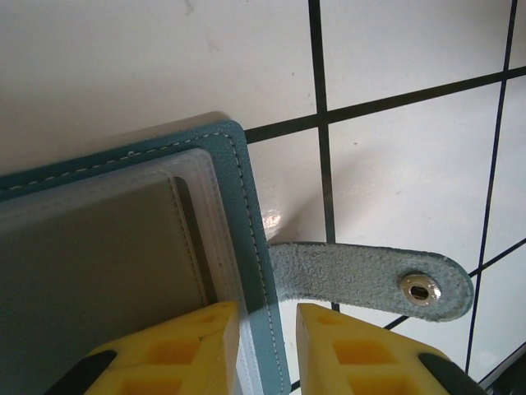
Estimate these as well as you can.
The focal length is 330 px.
- From the gripper's perspective, how far above or below its aim is the credit cards at (207, 216) (centimetres)?
= 3.1 up
- Determine whether the credit cards at (207, 216) is positioned to the right of the gripper in the frame. Write 1 for yes and 0 for no.
= 0
- By how much should the gripper move forward to bring its tips level with the credit cards at (207, 216) (centimetres)?
= 0.5
